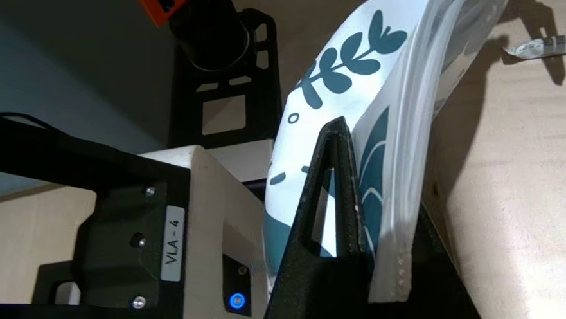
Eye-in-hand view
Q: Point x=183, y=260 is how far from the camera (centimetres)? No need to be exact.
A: 23 cm
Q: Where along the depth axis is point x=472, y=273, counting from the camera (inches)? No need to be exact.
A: 11 in
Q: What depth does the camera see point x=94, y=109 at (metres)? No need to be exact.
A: 1.04 m
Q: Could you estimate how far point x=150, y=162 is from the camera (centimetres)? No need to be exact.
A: 24 cm
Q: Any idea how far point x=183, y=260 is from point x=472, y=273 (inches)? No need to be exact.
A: 7 in
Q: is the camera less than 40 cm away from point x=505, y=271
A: yes
